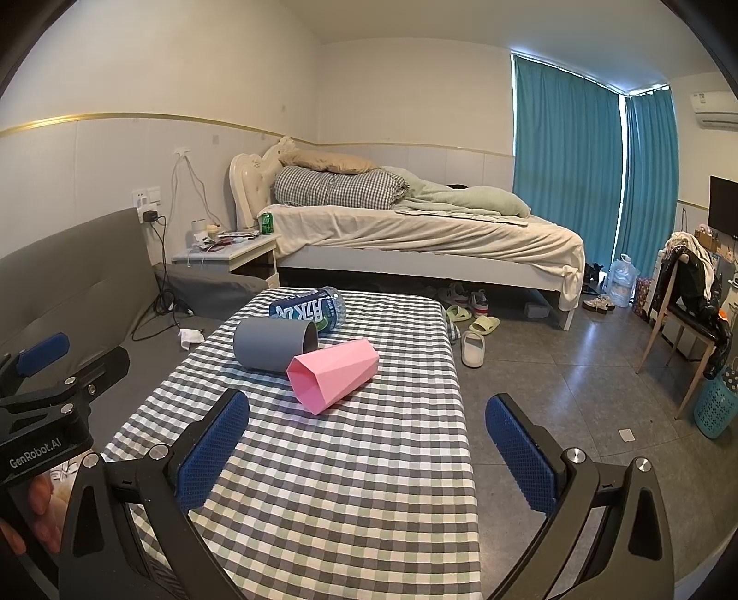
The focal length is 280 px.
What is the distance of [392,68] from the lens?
218.3 centimetres

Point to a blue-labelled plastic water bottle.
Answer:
[308, 314]

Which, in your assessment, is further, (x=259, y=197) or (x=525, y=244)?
(x=259, y=197)

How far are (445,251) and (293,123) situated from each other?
6.073 ft

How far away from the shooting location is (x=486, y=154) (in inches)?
95.99

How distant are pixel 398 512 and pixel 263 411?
0.609 feet

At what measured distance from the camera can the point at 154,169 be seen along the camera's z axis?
0.901 m

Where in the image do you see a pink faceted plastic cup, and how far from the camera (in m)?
[333,374], 0.290 m

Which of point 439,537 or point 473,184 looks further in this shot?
point 473,184

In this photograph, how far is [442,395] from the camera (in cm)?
32.9

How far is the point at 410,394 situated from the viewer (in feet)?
1.094

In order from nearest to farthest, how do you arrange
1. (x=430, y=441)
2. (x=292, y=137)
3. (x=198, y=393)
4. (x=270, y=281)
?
(x=430, y=441), (x=198, y=393), (x=270, y=281), (x=292, y=137)

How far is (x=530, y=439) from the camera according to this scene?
2.91 inches

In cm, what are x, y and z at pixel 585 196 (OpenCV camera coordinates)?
(245.8, -128.3, 233.8)

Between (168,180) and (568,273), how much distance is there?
2.155 m

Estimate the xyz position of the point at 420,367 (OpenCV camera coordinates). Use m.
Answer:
(0.071, 0.079, 0.382)

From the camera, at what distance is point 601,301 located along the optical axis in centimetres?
181.6

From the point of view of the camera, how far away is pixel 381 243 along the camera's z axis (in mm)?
1518

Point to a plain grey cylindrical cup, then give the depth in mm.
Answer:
(275,344), 332 mm

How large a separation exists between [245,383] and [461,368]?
1059mm
